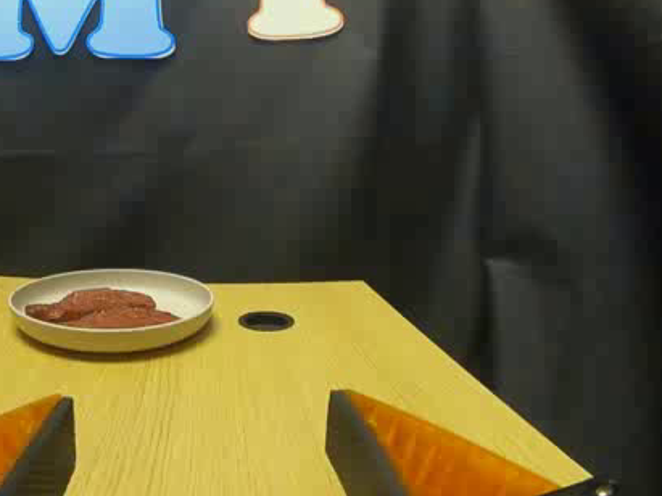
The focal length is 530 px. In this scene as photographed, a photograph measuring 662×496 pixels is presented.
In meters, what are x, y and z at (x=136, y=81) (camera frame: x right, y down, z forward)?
(-0.298, -0.299, 0.746)

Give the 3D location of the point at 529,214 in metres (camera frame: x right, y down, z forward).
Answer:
(0.315, -0.051, 0.792)

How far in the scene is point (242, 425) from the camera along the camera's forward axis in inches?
12.29

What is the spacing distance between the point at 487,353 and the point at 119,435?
69.4 cm

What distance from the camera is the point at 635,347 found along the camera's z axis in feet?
2.207

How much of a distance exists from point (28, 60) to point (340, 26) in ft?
1.695

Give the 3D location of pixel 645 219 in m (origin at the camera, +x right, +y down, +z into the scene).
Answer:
(0.453, -0.030, 0.656)

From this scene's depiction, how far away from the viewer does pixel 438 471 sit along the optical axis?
0.362 feet

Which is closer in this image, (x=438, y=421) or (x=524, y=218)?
(x=438, y=421)

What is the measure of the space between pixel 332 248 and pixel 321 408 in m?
0.513

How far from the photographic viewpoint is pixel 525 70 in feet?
2.537

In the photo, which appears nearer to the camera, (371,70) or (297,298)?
(297,298)

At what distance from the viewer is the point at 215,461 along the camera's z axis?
268 millimetres

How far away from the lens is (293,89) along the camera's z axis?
807 millimetres

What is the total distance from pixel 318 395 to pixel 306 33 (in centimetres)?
67.4

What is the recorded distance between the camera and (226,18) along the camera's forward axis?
0.772 meters

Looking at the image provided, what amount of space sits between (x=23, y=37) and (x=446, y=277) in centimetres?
83.1

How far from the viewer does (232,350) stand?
0.445m

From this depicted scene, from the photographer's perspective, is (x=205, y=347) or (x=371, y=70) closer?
(x=205, y=347)

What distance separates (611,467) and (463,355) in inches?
14.28

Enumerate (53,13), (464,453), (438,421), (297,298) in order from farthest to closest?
(53,13) → (297,298) → (438,421) → (464,453)

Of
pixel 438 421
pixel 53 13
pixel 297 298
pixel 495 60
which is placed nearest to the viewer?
pixel 438 421

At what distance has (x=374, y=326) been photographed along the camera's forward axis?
0.522 metres
